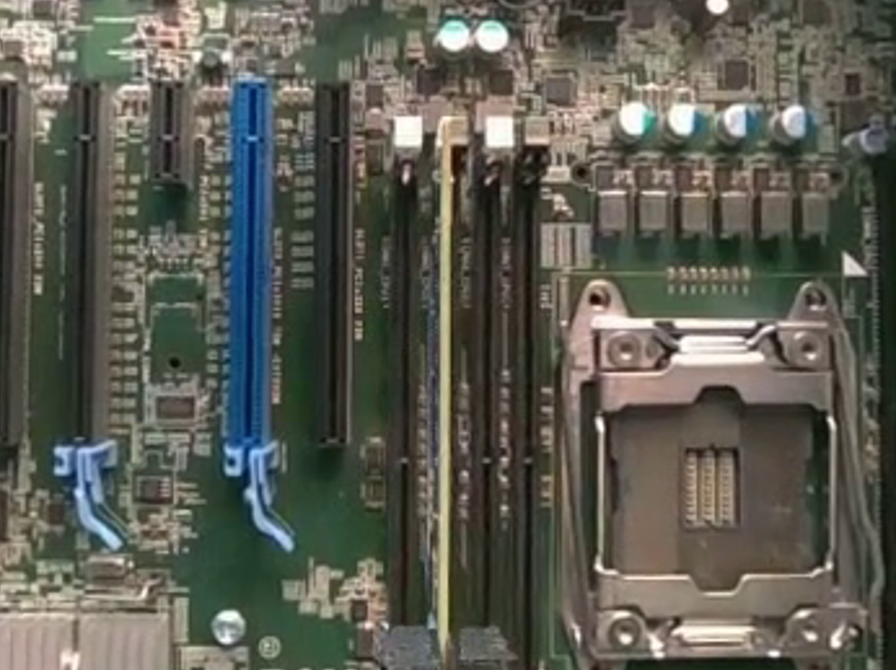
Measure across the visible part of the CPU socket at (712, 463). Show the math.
Actual size ≈ 8.3 cm
Edge pixels: (712, 322), (712, 658)
Size in the image = 658 − 322 = 336 px
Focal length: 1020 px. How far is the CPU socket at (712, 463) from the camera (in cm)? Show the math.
Distance = focal length × actual size ÷ size in the image = 1020 × 8.3 ÷ 336 = 25.2 cm
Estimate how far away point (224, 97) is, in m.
0.26
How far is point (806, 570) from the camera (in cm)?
25.6
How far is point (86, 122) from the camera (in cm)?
25.1
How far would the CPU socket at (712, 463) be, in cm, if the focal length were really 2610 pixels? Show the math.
Distance = focal length × actual size ÷ size in the image = 2610 × 8.3 ÷ 336 = 64.5 cm
